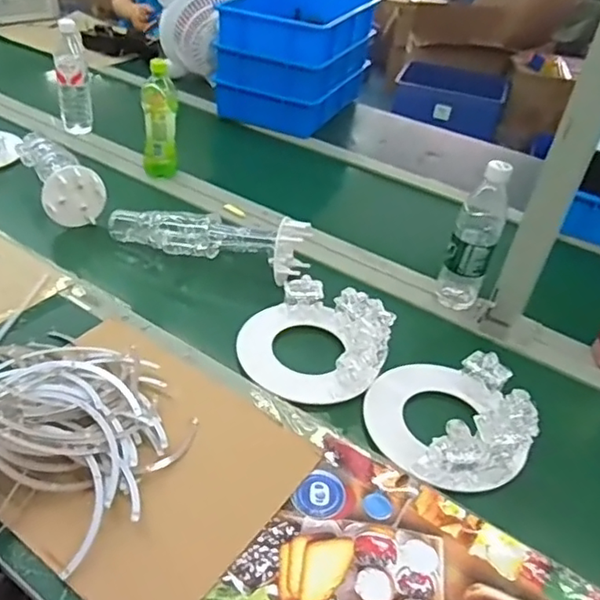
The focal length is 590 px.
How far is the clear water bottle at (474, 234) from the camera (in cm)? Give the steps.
Edge pixels: (505, 161), (448, 308)
Physical size ~ 23.6 cm
Size in the image = sqrt((505 - 448)**2 + (308 - 161)**2) = 158 px
Depth = focal length * physical size / size in the image = 590 * 23.6 / 158 = 88.1 cm
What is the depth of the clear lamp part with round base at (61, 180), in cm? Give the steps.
Edge pixels: (15, 148), (100, 215)
Physical size ~ 19.8 cm
Size in the image = sqrt((100 - 15)**2 + (215 - 148)**2) = 108 px
Depth = focal length * physical size / size in the image = 590 * 19.8 / 108 = 108.2 cm
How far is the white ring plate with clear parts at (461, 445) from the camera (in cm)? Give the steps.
Edge pixels: (363, 419), (539, 419)
Physical size ~ 21.1 cm
Size in the image = 539 - 363 = 176 px
Depth = focal length * physical size / size in the image = 590 * 21.1 / 176 = 70.7 cm
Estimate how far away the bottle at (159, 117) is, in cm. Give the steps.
Edge pixels: (159, 57), (159, 177)
Physical size ~ 23.3 cm
Size in the image = 177 - 57 = 120 px
Depth = focal length * physical size / size in the image = 590 * 23.3 / 120 = 114.6 cm
